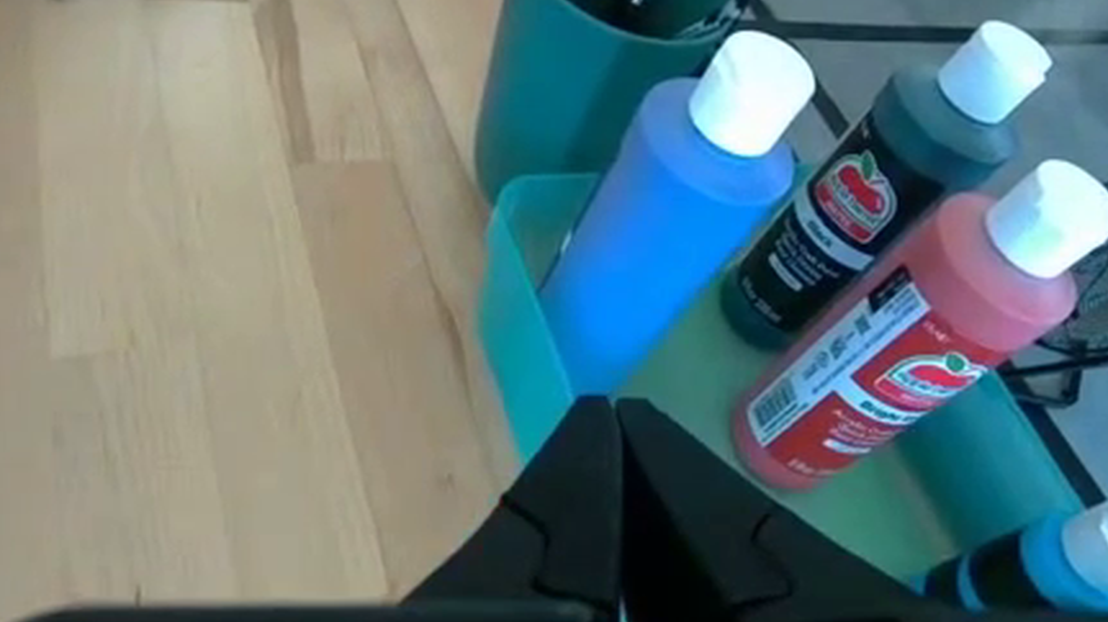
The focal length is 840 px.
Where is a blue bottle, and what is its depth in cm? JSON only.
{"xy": [695, 183], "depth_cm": 22.9}
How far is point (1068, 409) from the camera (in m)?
1.674
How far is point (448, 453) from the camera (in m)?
0.310
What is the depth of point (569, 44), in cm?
29.1
